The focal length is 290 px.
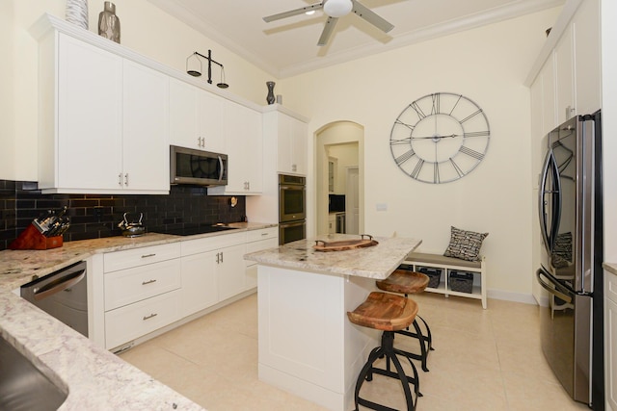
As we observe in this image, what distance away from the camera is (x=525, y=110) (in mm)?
3328

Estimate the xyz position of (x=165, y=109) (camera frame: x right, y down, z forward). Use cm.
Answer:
(-140, -94, 285)

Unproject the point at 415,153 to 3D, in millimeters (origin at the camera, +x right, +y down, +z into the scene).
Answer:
(1430, -692, 3889)

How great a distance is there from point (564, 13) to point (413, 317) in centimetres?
248

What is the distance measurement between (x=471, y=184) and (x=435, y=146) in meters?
0.65

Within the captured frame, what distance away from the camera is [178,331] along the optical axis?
2.74 meters

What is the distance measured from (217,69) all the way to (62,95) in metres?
2.13

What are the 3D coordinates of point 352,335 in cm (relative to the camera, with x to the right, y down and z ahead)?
(27, 79, 178)

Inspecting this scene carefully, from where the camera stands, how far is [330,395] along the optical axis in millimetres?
1727

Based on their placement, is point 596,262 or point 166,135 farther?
point 166,135

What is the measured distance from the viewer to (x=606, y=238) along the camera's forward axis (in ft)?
5.31

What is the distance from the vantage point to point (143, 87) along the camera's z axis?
104 inches

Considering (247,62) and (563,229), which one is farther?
(247,62)

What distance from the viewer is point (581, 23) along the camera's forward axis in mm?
1969

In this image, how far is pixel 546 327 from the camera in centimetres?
216

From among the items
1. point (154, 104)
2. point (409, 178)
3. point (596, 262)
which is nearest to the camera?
point (596, 262)

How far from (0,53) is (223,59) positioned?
7.71 ft

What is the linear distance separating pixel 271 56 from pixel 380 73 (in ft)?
5.46

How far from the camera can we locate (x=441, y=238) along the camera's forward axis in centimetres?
376

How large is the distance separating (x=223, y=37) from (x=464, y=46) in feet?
10.1

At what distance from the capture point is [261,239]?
3.81 metres

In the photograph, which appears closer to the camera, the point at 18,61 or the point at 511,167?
the point at 18,61

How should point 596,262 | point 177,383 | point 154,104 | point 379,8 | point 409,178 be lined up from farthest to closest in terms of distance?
point 409,178 > point 379,8 > point 154,104 > point 177,383 > point 596,262
